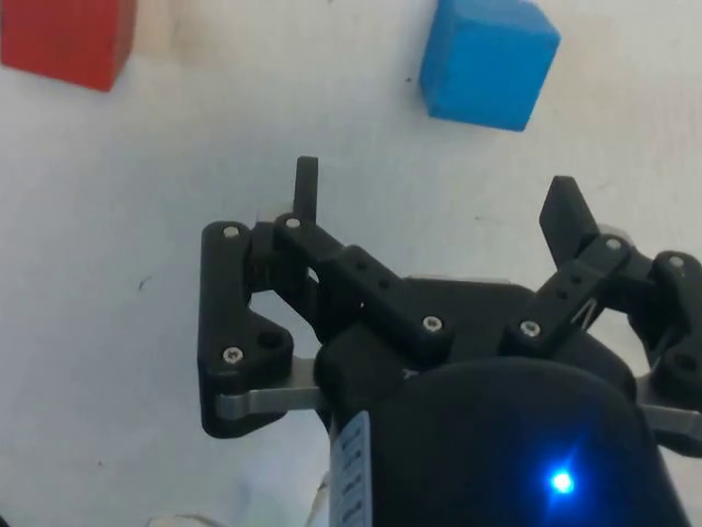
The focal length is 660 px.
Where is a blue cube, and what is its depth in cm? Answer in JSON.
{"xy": [490, 48], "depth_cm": 30.6}
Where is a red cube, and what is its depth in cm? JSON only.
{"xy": [74, 41], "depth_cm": 29.7}
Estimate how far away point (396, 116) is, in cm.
38.0
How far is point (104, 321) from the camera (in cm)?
47.1
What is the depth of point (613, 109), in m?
0.383
